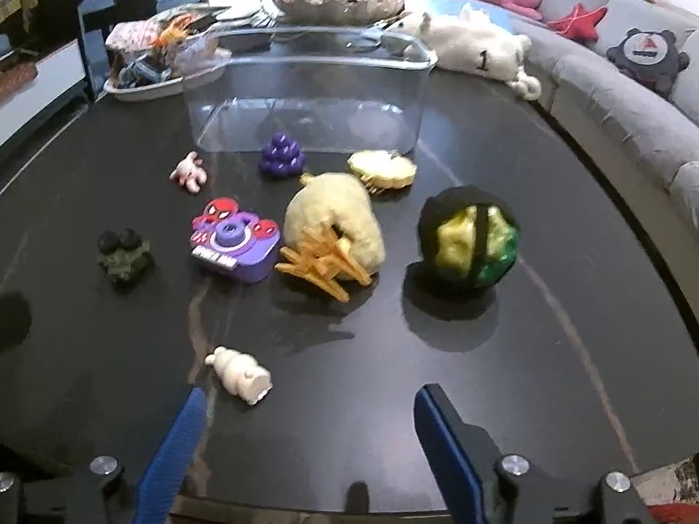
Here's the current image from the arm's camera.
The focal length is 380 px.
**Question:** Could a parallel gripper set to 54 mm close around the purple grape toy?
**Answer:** yes

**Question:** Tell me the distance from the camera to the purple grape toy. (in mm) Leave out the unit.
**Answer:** 302

